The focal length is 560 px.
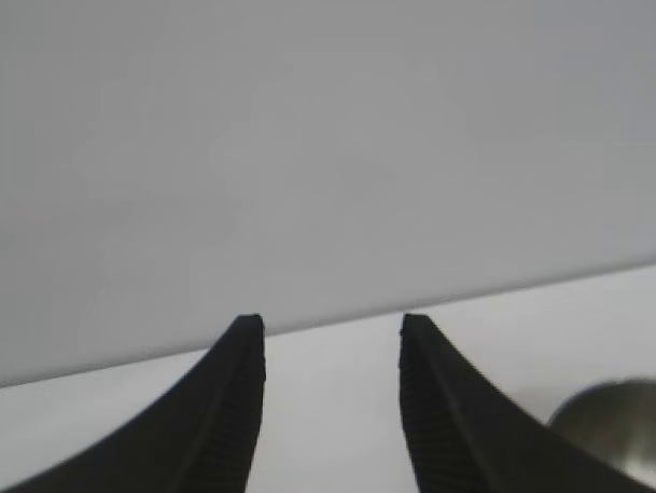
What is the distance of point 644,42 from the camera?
0.45m

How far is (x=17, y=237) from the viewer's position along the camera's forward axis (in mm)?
410

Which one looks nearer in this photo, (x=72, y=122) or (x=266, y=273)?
(x=72, y=122)

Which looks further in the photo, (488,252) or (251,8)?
(488,252)

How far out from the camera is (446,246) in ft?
1.82

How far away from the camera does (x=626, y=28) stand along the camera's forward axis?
0.44 m

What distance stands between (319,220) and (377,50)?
157 millimetres

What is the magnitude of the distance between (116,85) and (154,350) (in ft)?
0.86

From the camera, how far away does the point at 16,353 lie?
482mm

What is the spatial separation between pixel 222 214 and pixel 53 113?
0.14m

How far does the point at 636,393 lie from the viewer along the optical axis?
0.38 metres

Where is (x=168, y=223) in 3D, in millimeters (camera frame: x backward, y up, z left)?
(-439, 18, 125)

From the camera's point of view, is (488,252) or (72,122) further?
(488,252)

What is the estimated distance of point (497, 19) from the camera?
408 mm

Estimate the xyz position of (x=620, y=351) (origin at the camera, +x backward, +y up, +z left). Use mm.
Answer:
(-540, -100, -282)

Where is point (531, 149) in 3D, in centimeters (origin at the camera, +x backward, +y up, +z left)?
(-49.8, 8.7, -18.3)

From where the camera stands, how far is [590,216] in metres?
0.58

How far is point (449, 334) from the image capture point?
55.0 cm

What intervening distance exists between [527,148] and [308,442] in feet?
1.03

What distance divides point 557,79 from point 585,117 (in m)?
0.06

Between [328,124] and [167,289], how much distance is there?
0.20 metres
